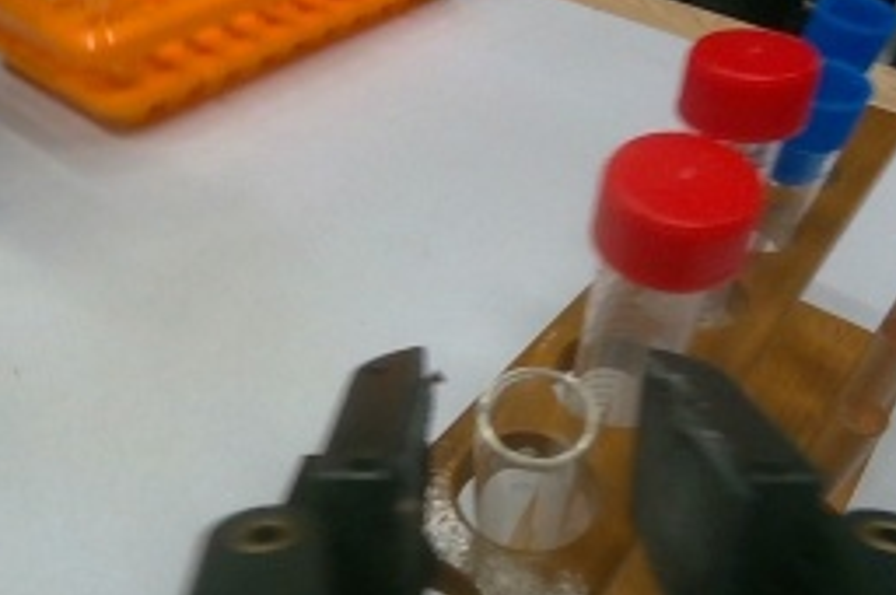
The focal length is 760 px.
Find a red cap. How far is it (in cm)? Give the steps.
Location: (684, 187)
Opposite edges: (603, 190), (747, 234)
Size in pixels = √((747 − 603)² + (234 − 190)²) = 151 px
Physical size ≈ 1.8 cm
Distance from the camera = focal length × physical size ÷ size in pixels = 760 × 1.8 ÷ 151 = 9.1 cm
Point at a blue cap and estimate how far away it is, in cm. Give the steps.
Location: (852, 26)
Opposite edges: (814, 13), (886, 40)
Size in pixels = √((886 − 814)² + (40 − 13)²) = 77 px
Physical size ≈ 1.5 cm
Distance from the camera = focal length × physical size ÷ size in pixels = 760 × 1.5 ÷ 77 = 14.8 cm
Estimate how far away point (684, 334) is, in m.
0.091
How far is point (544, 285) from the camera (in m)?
0.281
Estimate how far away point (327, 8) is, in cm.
39.1
